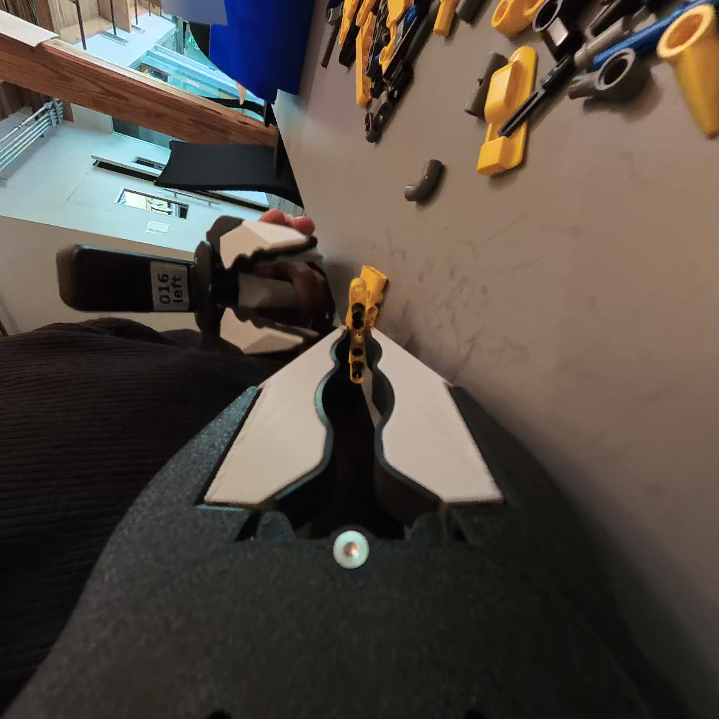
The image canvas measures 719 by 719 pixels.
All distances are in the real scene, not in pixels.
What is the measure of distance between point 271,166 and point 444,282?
1.34 m

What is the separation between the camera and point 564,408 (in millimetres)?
82

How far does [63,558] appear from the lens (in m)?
0.20

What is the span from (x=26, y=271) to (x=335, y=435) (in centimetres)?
484.2

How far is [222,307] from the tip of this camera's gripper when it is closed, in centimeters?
13.4

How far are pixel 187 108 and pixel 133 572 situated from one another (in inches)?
80.03

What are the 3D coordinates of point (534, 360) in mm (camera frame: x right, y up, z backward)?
(52, 0, -90)

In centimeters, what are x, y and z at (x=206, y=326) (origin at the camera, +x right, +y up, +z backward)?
(-12.4, 2.6, -24.4)

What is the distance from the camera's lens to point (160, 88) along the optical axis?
4.555ft

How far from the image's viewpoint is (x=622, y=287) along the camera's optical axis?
0.237ft

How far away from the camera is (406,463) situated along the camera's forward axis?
0.235ft

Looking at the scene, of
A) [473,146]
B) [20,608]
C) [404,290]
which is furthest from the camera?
[20,608]

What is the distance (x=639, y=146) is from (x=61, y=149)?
6169 mm

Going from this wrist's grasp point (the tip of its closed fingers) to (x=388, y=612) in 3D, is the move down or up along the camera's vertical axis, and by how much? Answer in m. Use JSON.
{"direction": "down", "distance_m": 0.052}

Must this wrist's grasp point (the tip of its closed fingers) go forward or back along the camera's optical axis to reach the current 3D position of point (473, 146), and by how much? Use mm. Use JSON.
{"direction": "back", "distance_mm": 35}

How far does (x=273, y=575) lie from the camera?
49 mm

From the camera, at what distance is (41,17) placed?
401.4 cm

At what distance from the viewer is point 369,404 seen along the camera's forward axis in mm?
177

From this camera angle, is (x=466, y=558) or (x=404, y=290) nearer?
(x=466, y=558)

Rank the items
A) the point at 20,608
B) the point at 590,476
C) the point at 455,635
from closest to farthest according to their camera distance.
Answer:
the point at 455,635 → the point at 590,476 → the point at 20,608

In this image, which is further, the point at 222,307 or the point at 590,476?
the point at 222,307

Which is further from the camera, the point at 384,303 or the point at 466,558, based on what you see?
the point at 384,303

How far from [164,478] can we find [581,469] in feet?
0.33

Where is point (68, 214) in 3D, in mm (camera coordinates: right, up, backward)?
(-3229, 1607, -3349)

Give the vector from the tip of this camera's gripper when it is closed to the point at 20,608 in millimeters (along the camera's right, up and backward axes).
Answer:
(-201, -162, -26)

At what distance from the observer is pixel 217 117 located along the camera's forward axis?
4.936 feet
